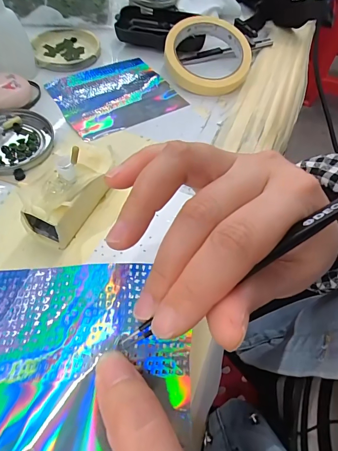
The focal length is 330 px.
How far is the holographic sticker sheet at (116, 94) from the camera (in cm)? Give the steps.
Edge pixels: (44, 86), (188, 104)
True size ≈ 15.9 cm
Apparent size = sqrt((188 - 44)^2 + (104 - 86)^2) = 145 px
Distance = focal length * true size / apparent size = 330 * 15.9 / 145 = 36.2 cm
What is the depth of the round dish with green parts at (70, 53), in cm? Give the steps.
Edge pixels: (33, 49), (100, 49)
True size ≈ 8.2 cm
Apparent size = 100 - 33 = 67 px
Distance = focal length * true size / apparent size = 330 * 8.2 / 67 = 40.4 cm
